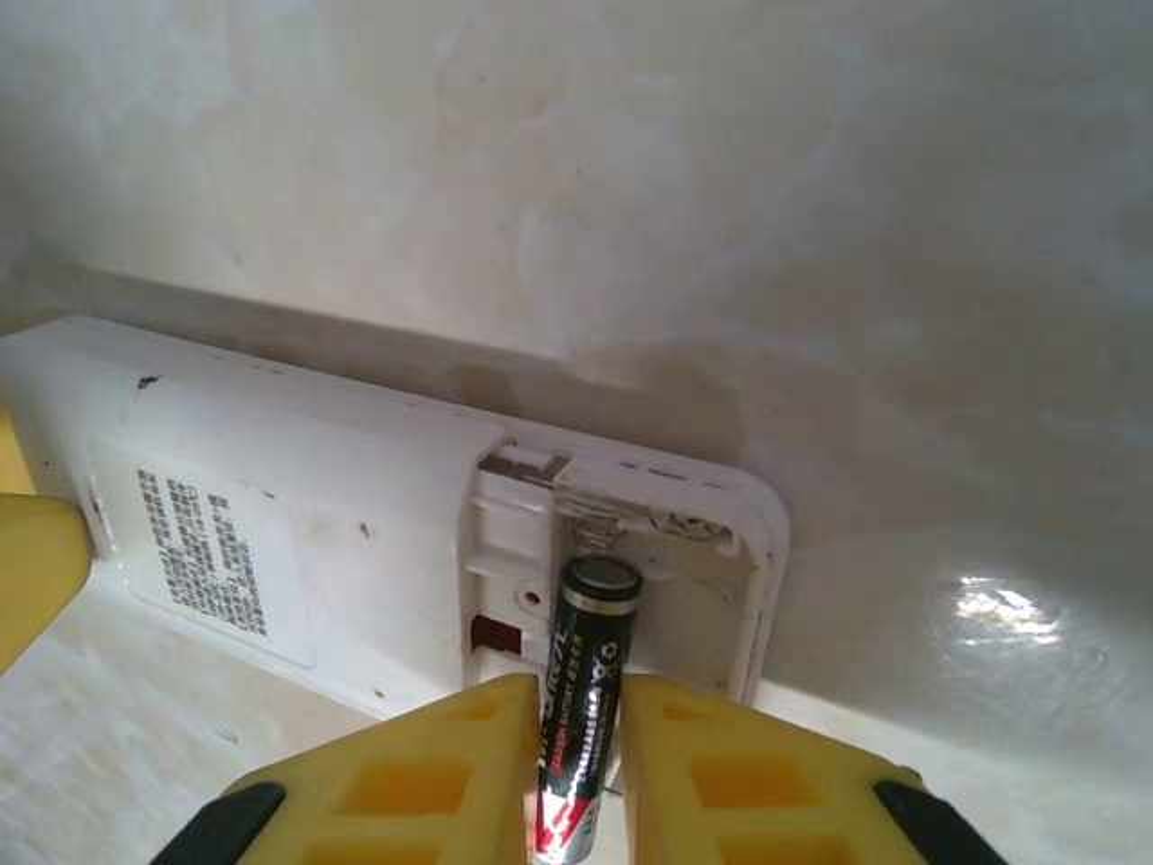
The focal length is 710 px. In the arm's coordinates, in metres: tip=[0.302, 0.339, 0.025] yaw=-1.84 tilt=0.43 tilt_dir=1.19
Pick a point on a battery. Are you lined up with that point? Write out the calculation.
Battery: at (586, 692)
Spot straight below the gripper: (581, 707)
Gap right in the image: about 0.002 m
Gap up in the image: about 0.006 m
Image right, in the arm's axes = (cos(yaw), sin(yaw)) = (cos(-1.84), sin(-1.84)) = (-0.266, -0.964)
Image up, in the arm's axes = (-sin(yaw), cos(yaw)) = (0.964, -0.266)
Move = gap right * image right + gap up * image up = 0.002 * (-0.266, -0.964) + 0.006 * (0.964, -0.266) = (0.005, -0.004) m
New position = tip + move = (0.302, 0.339) + (0.005, -0.004) = (0.307, 0.335) m
Distance to move = sqrt(0.005^2 + (-0.004)^2) = 0.006 m
Lined up (within 0.02 m)? 0.006 < 0.02, so yes
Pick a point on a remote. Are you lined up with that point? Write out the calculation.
Remote: at (308, 523)
Spot straight below the gripper: (581, 707)
Gap right in the image: about -0.038 m
Gap up in the image: about 0.022 m
Image right, in the arm's axes = (cos(yaw), sin(yaw)) = (cos(-1.84), sin(-1.84)) = (-0.266, -0.964)
Image up, in the arm's axes = (-sin(yaw), cos(yaw)) = (0.964, -0.266)
Move = gap right * image right + gap up * image up = -0.038 * (-0.266, -0.964) + 0.022 * (0.964, -0.266) = (0.031, 0.031) m
New position = tip + move = (0.302, 0.339) + (0.031, 0.031) = (0.333, 0.370) m
Distance to move = sqrt(0.031^2 + 0.031^2) = 0.044 m
Lined up (within 0.02 m)? 0.044 >= 0.02, so no
